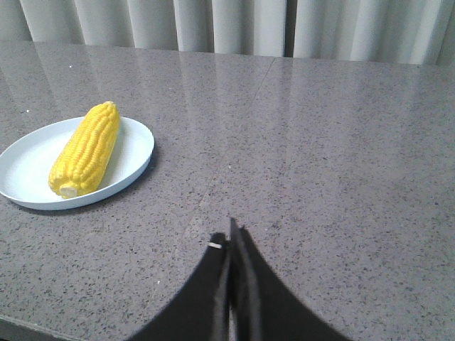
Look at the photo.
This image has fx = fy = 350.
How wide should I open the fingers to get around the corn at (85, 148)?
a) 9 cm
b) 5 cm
b
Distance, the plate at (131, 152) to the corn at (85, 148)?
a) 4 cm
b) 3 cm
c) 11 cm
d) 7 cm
d
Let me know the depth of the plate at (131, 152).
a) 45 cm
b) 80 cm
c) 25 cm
a
